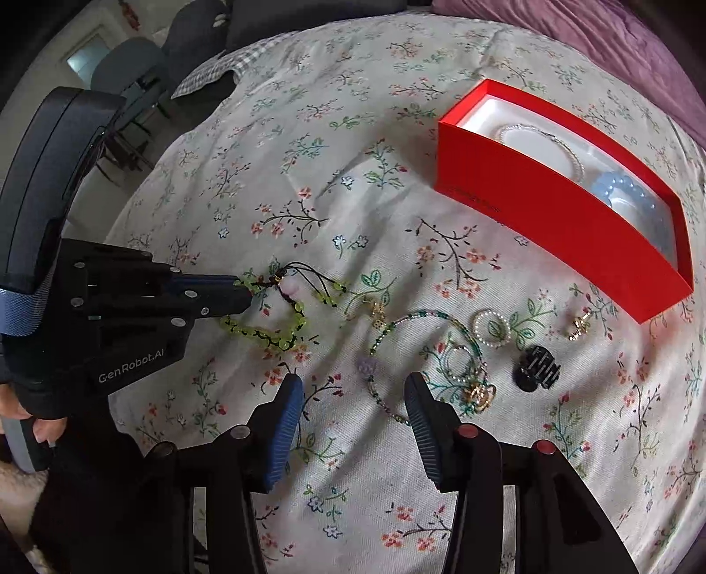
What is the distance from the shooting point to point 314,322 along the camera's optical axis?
5.99 inches

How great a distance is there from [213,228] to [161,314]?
12.0 cm

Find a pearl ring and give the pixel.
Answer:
(490, 329)

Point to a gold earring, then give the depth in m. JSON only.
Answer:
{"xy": [580, 327], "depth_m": 0.115}

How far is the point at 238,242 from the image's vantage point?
18.2 cm

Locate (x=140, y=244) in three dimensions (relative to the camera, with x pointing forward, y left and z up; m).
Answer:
(0.236, 0.246, 0.076)

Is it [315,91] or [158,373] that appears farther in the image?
[315,91]

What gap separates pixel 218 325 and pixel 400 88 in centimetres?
28.5

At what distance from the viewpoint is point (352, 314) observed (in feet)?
0.492

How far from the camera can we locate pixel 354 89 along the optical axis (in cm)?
23.0

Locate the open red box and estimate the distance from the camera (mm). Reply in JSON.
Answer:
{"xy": [552, 208], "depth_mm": 110}

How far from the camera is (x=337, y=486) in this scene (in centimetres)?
11.7

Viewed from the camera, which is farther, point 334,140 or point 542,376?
point 334,140

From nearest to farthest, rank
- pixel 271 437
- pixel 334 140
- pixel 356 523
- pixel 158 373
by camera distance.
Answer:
pixel 271 437, pixel 356 523, pixel 158 373, pixel 334 140

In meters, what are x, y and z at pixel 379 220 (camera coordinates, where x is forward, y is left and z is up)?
(0.164, -0.016, 0.057)

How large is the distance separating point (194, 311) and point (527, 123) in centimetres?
24.3

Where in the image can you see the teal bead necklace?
[415, 322]

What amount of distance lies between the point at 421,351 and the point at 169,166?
43.4cm

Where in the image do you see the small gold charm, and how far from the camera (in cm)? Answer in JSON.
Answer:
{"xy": [375, 311], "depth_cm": 14.8}

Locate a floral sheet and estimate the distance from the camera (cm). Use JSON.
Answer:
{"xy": [274, 146], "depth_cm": 22.2}

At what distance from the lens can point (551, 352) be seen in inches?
4.66

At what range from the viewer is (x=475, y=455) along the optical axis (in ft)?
0.211

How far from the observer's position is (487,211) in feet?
0.489
